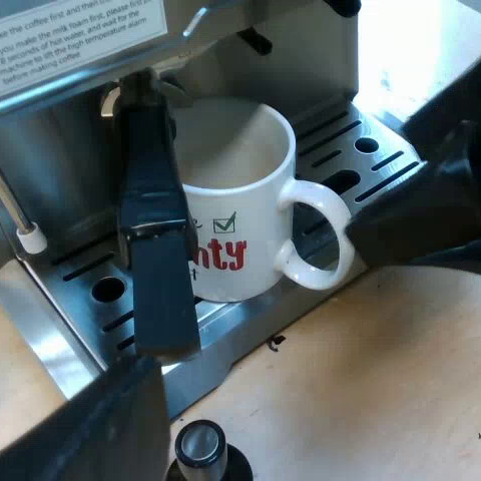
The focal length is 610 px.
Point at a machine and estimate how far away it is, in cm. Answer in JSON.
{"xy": [294, 55], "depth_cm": 44.0}
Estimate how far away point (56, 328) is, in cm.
35.3
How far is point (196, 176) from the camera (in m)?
0.36
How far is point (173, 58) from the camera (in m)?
0.26
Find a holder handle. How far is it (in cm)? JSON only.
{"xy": [153, 241], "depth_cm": 21.7}
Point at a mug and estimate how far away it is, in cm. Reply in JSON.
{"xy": [233, 190], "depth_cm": 30.1}
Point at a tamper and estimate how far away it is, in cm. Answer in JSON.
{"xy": [200, 445], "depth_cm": 29.8}
